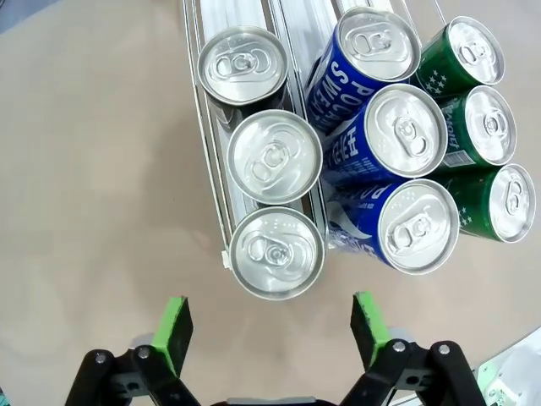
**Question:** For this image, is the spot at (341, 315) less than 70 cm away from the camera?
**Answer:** Yep

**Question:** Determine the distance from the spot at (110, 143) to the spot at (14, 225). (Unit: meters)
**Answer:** 0.170 m

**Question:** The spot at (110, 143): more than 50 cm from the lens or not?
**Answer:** Nope

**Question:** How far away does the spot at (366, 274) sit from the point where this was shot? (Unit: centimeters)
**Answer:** 29.7 cm

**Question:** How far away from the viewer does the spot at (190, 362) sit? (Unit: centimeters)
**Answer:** 29.2 cm

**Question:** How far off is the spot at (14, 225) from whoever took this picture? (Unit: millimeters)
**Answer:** 275 mm

